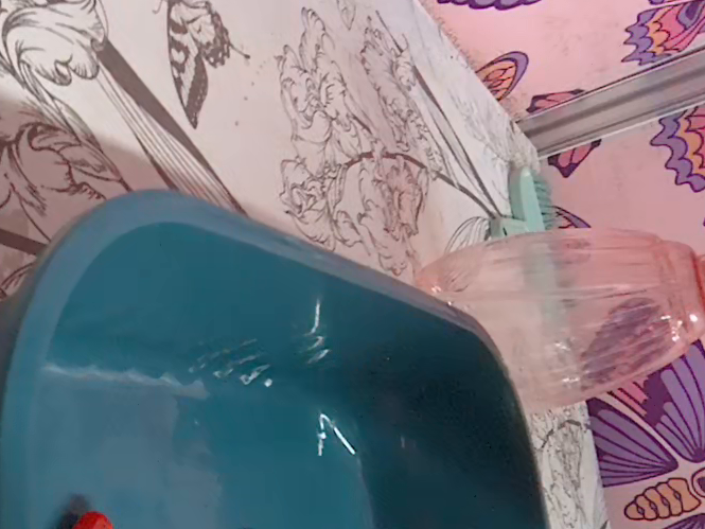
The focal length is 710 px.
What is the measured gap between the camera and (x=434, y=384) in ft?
0.87

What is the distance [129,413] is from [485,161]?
0.50 metres

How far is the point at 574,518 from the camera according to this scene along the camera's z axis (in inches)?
24.56

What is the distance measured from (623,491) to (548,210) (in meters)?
0.25

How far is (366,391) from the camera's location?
270 millimetres

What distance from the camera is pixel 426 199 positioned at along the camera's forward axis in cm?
49.4

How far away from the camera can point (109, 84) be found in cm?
23.0

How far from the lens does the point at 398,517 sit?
28.1cm

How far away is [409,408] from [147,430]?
0.364 ft

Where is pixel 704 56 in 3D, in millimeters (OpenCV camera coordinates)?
(281, -163, 820)

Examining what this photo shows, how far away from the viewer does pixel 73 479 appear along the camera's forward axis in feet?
0.53

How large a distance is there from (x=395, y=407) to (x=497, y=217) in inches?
15.12

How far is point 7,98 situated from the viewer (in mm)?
185

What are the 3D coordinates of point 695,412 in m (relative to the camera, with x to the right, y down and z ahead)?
(0.275, 0.128, 0.771)

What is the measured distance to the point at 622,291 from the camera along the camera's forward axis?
15.10 inches

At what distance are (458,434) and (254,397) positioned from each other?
75 millimetres

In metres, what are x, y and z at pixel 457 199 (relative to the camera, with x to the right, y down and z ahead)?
(0.061, -0.038, 0.558)
